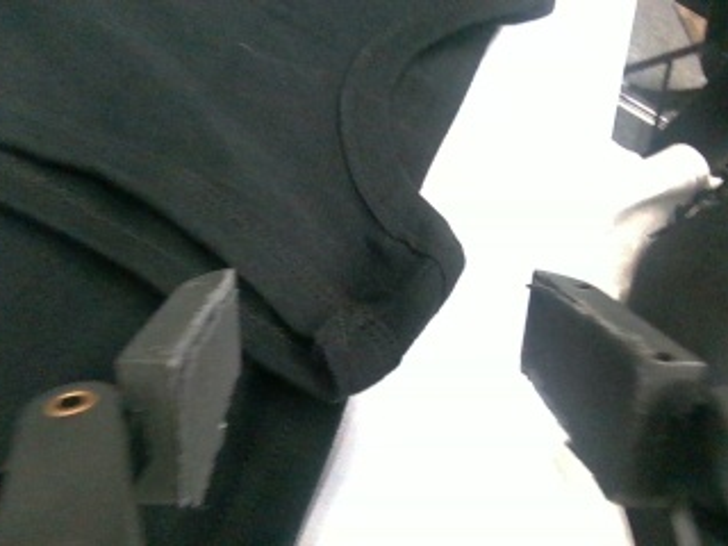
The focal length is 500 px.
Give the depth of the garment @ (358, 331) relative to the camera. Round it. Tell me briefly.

Looks like 5 inches.

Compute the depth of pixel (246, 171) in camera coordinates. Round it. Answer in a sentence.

I'd say 6 inches.

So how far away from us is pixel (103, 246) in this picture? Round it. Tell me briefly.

Approximately 5 inches.

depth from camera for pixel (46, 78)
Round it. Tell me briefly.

Roughly 6 inches.

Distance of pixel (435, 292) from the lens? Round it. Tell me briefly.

Looks like 5 inches.

